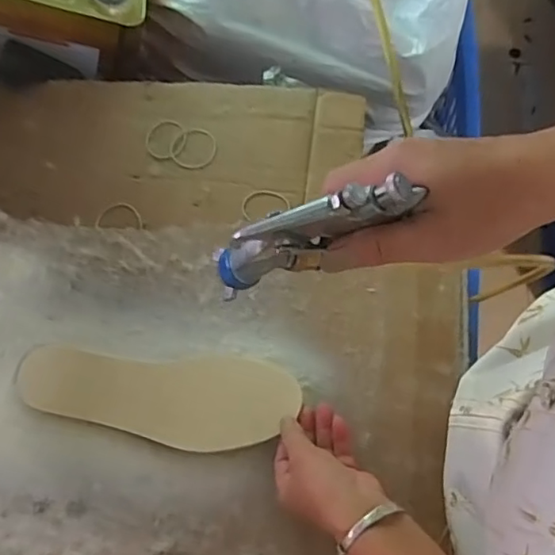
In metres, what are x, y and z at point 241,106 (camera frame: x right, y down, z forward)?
(-0.040, -0.195, 0.683)

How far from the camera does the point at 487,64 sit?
1.582 m

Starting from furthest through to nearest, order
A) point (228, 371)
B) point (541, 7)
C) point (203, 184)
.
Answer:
point (541, 7)
point (203, 184)
point (228, 371)

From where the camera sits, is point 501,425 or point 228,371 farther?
point 228,371

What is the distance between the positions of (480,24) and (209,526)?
159.5 cm

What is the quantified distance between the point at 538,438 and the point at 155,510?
36.0 cm

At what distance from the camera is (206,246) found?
1.987ft

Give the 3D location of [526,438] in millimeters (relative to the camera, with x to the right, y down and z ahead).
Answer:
(133, 85, 293)

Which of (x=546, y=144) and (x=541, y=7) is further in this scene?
(x=541, y=7)

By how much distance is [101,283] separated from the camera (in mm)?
599

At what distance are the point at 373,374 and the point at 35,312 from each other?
0.344 metres

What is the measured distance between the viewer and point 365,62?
764 millimetres

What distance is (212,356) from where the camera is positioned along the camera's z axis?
56.4 cm

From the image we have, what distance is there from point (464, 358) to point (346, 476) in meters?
0.192

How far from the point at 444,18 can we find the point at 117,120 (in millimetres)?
421

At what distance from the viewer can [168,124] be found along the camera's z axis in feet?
2.242

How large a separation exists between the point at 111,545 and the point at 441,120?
3.072 ft

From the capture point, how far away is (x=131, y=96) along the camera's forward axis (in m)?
0.705

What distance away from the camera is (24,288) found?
0.600m

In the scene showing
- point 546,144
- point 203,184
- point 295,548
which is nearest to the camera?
point 546,144

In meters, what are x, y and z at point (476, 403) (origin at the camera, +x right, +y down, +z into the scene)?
(0.155, 0.098, 0.433)

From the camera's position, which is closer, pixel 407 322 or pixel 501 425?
pixel 501 425

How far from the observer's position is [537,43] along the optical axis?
159.6cm
